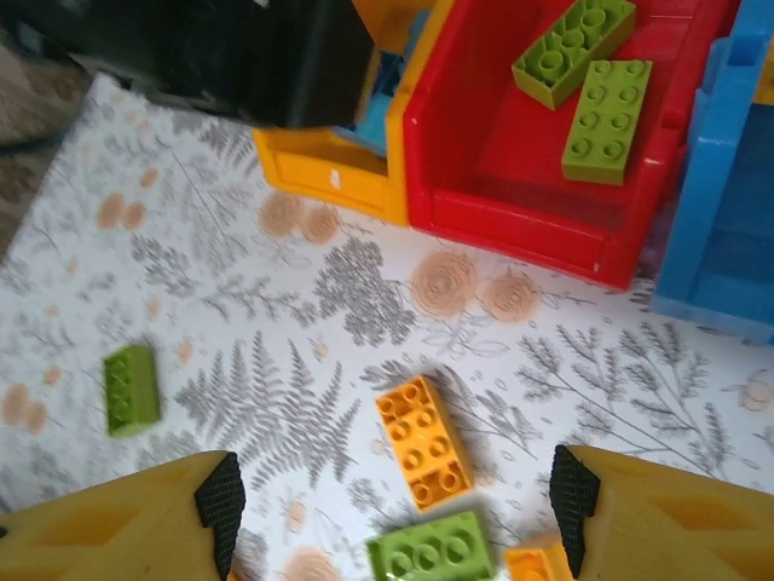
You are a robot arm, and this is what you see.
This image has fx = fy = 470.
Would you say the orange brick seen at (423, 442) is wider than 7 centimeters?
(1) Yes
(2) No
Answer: (2) No
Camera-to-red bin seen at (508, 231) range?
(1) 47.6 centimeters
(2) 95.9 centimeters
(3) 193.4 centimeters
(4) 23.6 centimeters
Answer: (4) 23.6 centimeters
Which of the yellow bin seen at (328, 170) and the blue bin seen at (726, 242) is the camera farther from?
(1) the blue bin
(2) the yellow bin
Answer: (2) the yellow bin
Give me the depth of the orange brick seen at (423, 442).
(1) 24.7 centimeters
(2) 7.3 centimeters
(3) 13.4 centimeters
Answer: (1) 24.7 centimeters
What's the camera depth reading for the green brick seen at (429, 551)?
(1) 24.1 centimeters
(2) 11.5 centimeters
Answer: (1) 24.1 centimeters
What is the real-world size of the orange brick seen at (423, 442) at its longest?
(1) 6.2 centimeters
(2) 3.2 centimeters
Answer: (1) 6.2 centimeters
